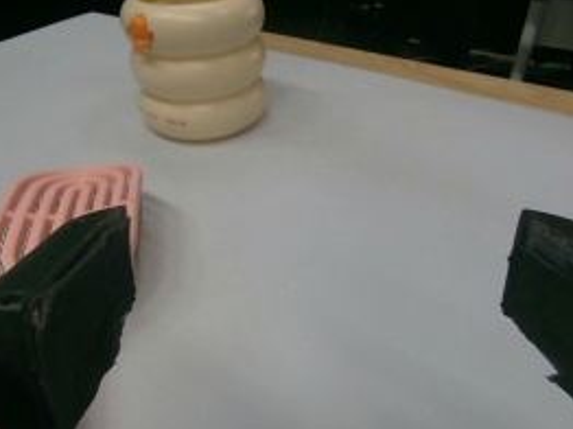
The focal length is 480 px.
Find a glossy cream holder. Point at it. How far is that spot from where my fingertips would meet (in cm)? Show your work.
Where the fingertips would meet: pixel (308, 237), depth ~ 11.2 cm
Glossy cream holder: pixel (191, 18), depth ~ 30.4 cm
Forward = object depth - fingertip depth = 30.4 - 11.2 = 19.2 cm
Right of the fingertips ~ -5.9 cm
Down from the fingertips ~ -12.9 cm
Straight-line distance = sqrt(forward**2 + right**2 + down**2) = sqrt(19.2**2 + (-5.9)**2 + (-12.9)**2) = 23.9 cm
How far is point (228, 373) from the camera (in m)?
0.205
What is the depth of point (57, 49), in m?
0.543
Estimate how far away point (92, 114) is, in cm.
40.6
